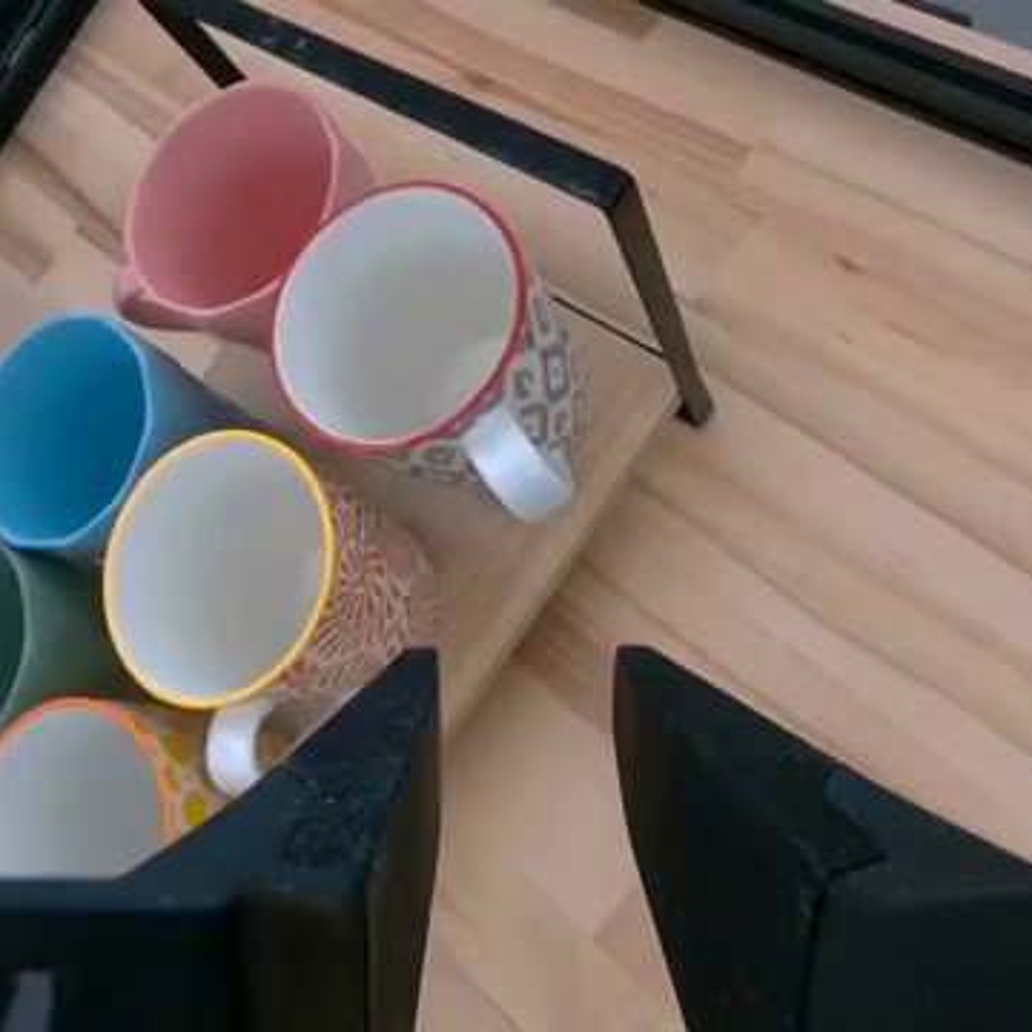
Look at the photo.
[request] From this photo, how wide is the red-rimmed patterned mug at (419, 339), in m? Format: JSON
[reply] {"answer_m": 0.103}
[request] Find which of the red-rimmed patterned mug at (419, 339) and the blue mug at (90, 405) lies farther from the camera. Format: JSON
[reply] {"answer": "blue mug"}
